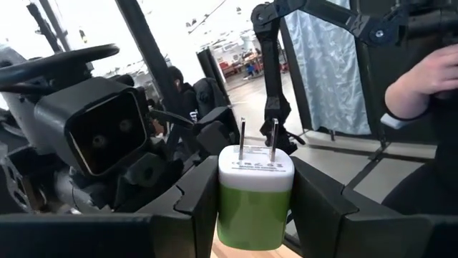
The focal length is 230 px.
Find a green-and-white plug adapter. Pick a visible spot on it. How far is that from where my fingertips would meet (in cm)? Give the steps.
Where the fingertips would meet: pixel (251, 171), depth: about 11.0 cm
Green-and-white plug adapter: pixel (255, 197), depth: about 8.9 cm
Forward = object depth - fingertip depth = 8.9 - 11.0 = -2.1 cm
Right of the fingertips: about -0.1 cm
Down from the fingertips: about 0.6 cm
Straight-line distance = sqrt(forward^2 + right^2 + down^2) = sqrt((-2.1)^2 + (-0.1)^2 + 0.6^2) = 2.2 cm
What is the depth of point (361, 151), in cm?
215.6
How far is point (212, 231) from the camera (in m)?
0.087
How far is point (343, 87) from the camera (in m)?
2.234
